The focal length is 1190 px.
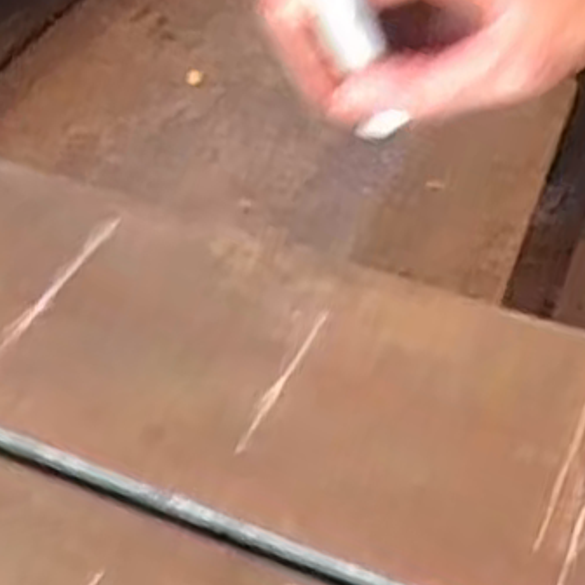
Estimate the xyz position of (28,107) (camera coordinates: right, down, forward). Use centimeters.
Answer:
(-50.8, -35.8, 229.5)

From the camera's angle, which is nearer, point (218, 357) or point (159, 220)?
point (218, 357)

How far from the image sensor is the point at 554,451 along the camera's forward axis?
585 mm

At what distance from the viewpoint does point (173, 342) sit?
0.64 meters

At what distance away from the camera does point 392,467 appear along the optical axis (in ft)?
1.91

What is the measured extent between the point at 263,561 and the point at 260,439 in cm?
5.8

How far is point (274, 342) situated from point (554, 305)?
147.9cm

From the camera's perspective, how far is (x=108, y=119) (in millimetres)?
2228

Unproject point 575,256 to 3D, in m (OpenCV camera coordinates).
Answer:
(0.483, -0.061, 2.011)

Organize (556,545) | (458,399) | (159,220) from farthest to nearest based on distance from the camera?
(159,220), (458,399), (556,545)

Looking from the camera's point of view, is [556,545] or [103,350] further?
[103,350]

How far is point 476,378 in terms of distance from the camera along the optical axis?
0.62m

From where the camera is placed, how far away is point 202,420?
599 mm

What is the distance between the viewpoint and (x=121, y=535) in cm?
58.0

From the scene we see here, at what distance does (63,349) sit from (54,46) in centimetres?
185.1

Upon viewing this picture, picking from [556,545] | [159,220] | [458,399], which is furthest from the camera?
[159,220]

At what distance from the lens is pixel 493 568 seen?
21.33 inches

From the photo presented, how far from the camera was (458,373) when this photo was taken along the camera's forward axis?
2.033ft

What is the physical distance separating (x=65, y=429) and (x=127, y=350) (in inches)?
2.21

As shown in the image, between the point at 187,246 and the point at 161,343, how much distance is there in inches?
2.75

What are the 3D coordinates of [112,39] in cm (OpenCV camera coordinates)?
(-36.3, -51.0, 237.4)

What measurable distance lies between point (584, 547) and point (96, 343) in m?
0.27
